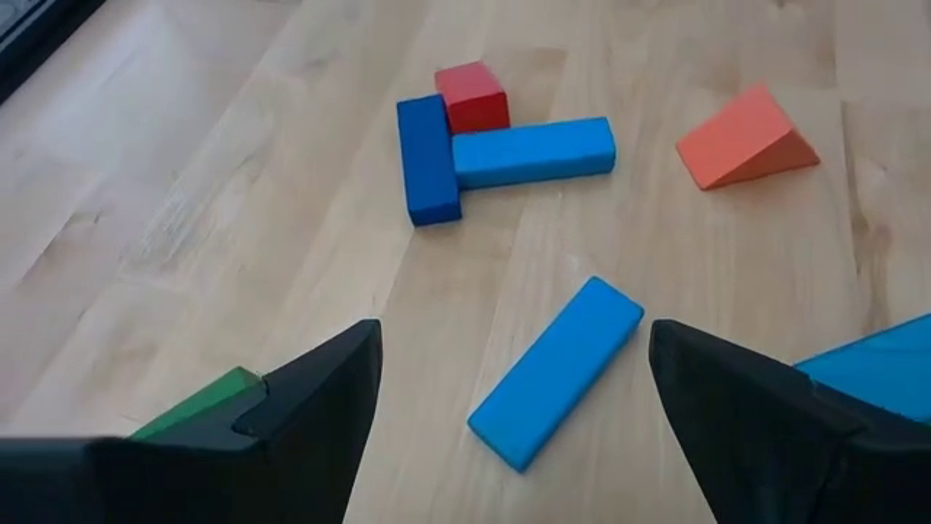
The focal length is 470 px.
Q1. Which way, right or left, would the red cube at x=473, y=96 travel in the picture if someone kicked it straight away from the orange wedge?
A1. Left.

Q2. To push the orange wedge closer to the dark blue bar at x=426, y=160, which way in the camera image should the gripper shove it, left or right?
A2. Left.

